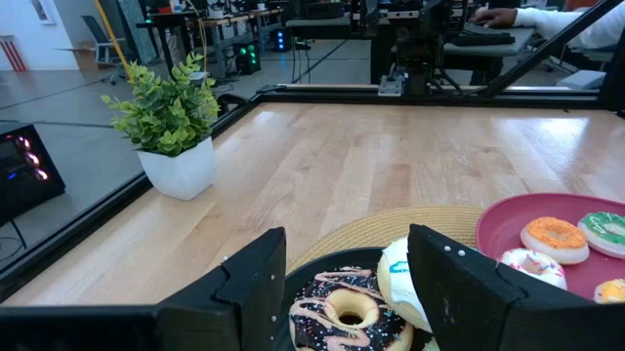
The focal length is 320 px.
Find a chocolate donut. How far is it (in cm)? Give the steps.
Position in the image: (344, 320)
Endpoints: (290, 309), (390, 309)
Apparent span = 390 - 290 = 100 px
Real span ≈ 6.9 cm
Depth = focal length × real span / apparent span = 320 × 6.9 / 100 = 22.1 cm
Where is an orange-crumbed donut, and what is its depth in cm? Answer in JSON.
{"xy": [550, 229], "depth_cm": 28.5}
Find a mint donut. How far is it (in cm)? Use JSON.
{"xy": [602, 224], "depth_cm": 29.0}
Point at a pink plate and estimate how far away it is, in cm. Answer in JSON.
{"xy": [518, 210], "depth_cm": 33.0}
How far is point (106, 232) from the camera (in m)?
0.370
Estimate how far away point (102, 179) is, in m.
2.155
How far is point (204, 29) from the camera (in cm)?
356.9
